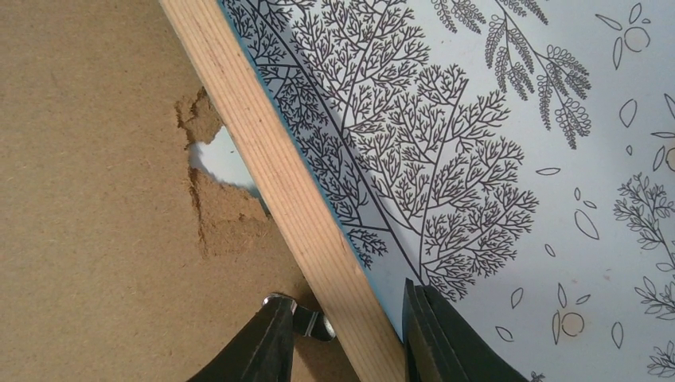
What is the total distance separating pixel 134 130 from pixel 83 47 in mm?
31

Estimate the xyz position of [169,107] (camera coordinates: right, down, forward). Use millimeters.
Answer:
(-55, -28, 111)

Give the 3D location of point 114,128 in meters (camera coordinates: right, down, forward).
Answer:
(-0.073, -0.021, 0.111)

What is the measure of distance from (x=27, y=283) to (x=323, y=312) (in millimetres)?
97

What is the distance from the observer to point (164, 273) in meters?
0.110

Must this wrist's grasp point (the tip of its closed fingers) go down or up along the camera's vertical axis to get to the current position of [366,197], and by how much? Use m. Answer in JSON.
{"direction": "up", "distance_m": 0.033}

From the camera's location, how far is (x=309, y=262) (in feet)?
0.317

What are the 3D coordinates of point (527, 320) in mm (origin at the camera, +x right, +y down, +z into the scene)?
(60, 40, 109)

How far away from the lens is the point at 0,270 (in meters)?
0.110

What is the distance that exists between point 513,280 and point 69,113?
0.505ft

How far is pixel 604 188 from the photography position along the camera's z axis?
4.29 inches

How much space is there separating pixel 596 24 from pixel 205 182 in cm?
13.7

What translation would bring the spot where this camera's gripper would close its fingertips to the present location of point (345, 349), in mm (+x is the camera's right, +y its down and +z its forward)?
(0, 10, 1)

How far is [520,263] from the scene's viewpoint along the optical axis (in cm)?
10.9

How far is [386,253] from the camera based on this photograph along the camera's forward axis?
0.110m

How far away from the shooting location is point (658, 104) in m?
0.109

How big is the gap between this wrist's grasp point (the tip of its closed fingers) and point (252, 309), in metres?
0.033

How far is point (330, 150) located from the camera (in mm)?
112

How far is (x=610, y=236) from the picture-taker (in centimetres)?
10.8

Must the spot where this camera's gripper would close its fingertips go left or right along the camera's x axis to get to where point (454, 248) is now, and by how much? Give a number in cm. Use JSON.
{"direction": "right", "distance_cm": 3.5}

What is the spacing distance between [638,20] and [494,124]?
0.189 feet

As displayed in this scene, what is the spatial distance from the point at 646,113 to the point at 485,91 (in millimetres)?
52
